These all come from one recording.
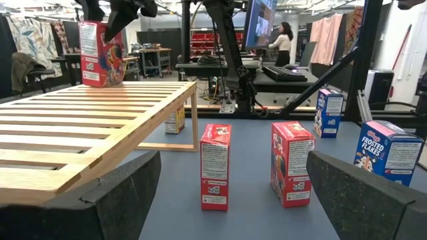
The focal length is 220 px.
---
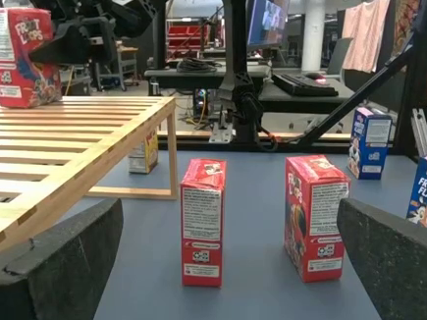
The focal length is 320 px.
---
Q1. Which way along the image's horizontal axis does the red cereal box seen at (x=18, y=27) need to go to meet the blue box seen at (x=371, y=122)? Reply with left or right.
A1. right

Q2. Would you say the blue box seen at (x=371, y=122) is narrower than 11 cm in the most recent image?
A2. yes

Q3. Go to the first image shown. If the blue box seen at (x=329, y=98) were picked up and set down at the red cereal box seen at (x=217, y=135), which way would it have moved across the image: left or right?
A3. left

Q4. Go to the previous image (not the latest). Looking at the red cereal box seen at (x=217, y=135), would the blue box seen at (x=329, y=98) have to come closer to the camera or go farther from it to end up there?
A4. closer

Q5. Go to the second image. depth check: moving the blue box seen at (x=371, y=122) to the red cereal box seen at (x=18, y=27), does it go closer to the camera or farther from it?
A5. closer

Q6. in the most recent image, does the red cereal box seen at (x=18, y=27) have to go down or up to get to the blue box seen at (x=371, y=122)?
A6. down

